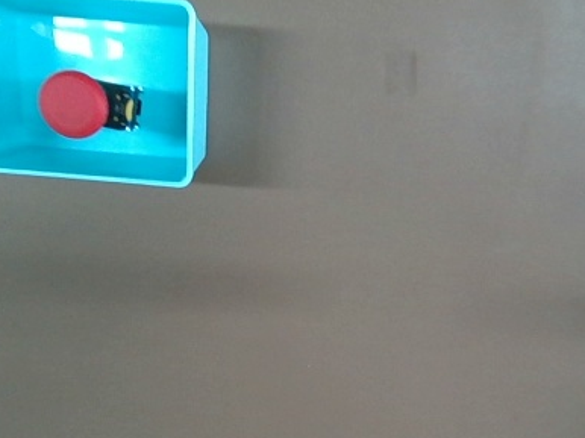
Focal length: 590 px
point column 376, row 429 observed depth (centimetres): 47.5
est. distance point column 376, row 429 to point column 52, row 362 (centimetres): 26.6
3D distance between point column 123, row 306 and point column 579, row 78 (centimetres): 38.2
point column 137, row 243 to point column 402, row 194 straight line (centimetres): 20.2
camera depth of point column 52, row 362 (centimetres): 48.1
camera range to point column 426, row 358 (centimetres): 46.0
